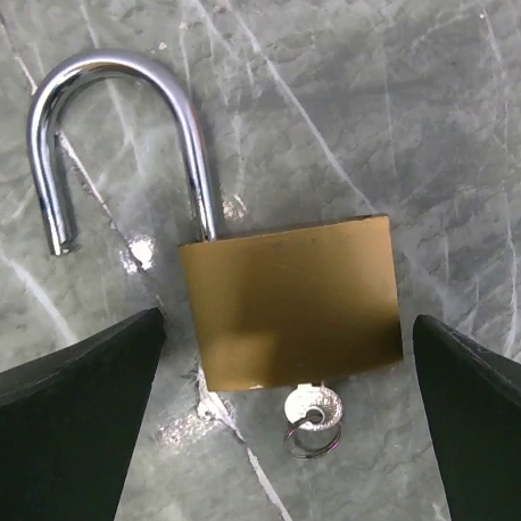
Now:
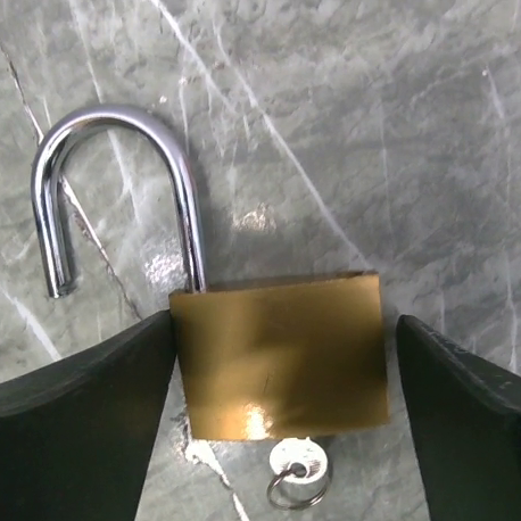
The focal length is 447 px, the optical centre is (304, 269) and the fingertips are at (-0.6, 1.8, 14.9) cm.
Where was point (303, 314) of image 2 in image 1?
[317, 256]
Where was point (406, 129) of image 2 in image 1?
[408, 73]
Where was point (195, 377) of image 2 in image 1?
[208, 327]
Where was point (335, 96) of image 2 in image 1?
[337, 40]
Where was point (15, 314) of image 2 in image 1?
[13, 277]
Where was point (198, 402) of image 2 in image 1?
[212, 352]
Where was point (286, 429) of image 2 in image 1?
[300, 376]
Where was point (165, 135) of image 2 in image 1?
[170, 82]
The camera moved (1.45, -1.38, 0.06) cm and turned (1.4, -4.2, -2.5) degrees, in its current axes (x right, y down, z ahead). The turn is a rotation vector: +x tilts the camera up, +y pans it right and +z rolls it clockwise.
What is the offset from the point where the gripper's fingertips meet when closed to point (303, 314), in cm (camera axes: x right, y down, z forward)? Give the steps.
Match in image 1: (317, 256)
Lens distortion: small
With the camera's turn undone = (317, 256) rotated by (-1.4, 4.2, 2.5) degrees = (350, 268)
Parallax in x = 350 − 303 = 47 px
Pixels from centre = 350 − 304 = 46 px
Depth = (focal length × move right − pixels from centre × move ahead) / parallax = (447 × 1.45 − 46 × 0.06) / 47 = (648.15 − 2.76) / 47 = 645.39 / 47 = 13.7 cm
Right of the camera = (x − centre x) × depth / focal length = (303 − 304) × 13.7 / 447 = 0.0 cm
Down from the camera = (y − centre y) × depth / focal length = (314 − 269) × 13.7 / 447 = 1.4 cm
Offset = (right, down, depth) − fingertips = (0.0, 1.4, 13.7) − (-0.6, 1.8, 14.9) = (0.6, -0.4, -1.2) cm
If I closed now, would that point be between the fingertips? maybe
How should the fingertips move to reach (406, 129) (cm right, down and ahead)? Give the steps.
Match in image 1: (408, 73)
Lens distortion: small
With the camera's turn undone = (408, 73) rotated by (-1.4, 4.2, 2.5) degrees = (450, 87)
Parallax in x = 450 − 406 = 44 px
Pixels from centre = 450 − 304 = 146 px
Depth = (focal length × move right − pixels from centre × move ahead) / parallax = (447 × 1.45 − 146 × 0.06) / 44 = (648.15 − 8.76) / 44 = 639.39 / 44 = 14.5 cm
Right of the camera = (x − centre x) × depth / focal length = (406 − 304) × 14.5 / 447 = 3.3 cm
Down from the camera = (y − centre y) × depth / focal length = (129 − 269) × 14.5 / 447 = -4.5 cm
Offset = (right, down, depth) − fingertips = (3.3, -4.5, 14.5) − (-0.6, 1.8, 14.9) = (3.9, -6.3, -0.4) cm
If I closed now, would that point be between the fingertips? no
